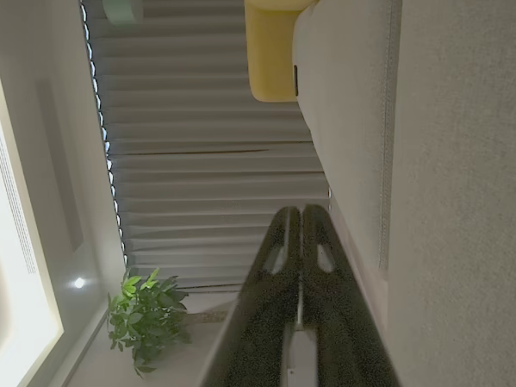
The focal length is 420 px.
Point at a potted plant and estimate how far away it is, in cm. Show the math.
Position in the image: (145, 307)
Edge pixels: (112, 346), (180, 291)
Size in pixels = sqrt((180 - 112)**2 + (346 - 291)**2) = 87 px
Actual size ~ 72.1 cm
Distance from the camera = focal length * actual size / size in pixels = 420 * 72.1 / 87 = 348.1 cm
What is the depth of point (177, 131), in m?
4.005
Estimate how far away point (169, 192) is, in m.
4.198
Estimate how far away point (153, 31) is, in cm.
371.4
